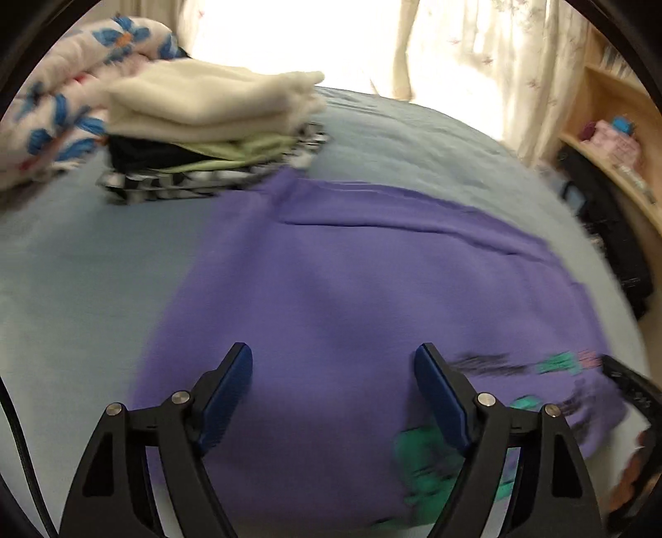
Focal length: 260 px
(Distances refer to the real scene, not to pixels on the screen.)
Straight-line distance, the spot at (247, 252) to the spot at (121, 245): 16 cm.
Of the two, the spot at (247, 252) and the spot at (272, 311), the farther is the spot at (247, 252).
The distance from the camera to the spot at (399, 435) is 10 cm.
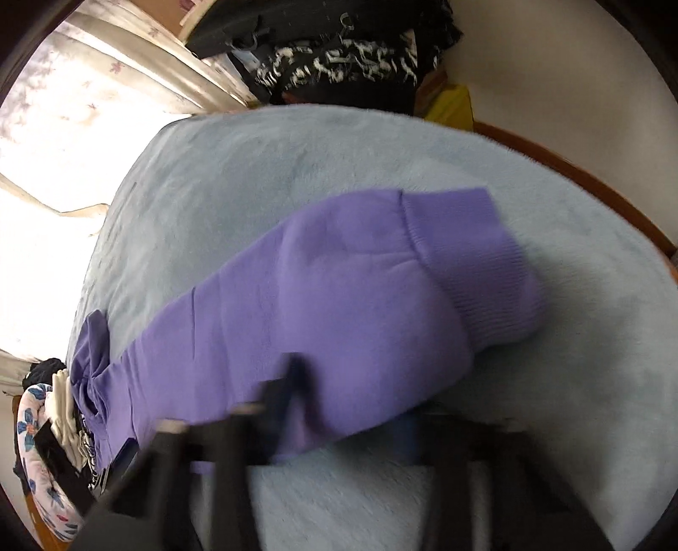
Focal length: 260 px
Straight-line distance, the spot at (446, 209) to the spot at (330, 109): 18 cm.
The distance from the camera to the spot at (330, 109) is 21 cm.
